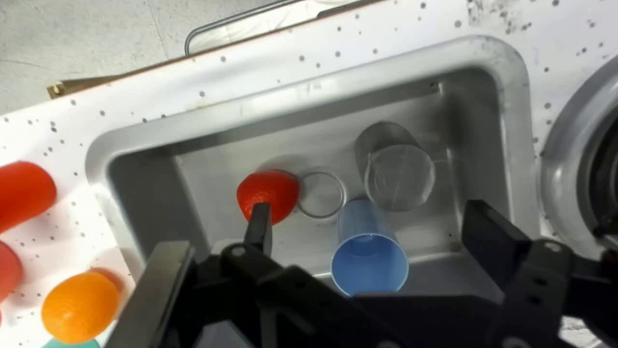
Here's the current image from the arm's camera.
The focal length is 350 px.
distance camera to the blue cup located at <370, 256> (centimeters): 23.4
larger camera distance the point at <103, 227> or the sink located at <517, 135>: point at <103, 227>
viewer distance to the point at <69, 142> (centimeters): 21.1
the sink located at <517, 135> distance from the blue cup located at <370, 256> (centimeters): 11.2
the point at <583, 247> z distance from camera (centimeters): 18.8
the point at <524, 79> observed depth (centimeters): 17.2
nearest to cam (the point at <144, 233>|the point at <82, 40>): point at <144, 233>
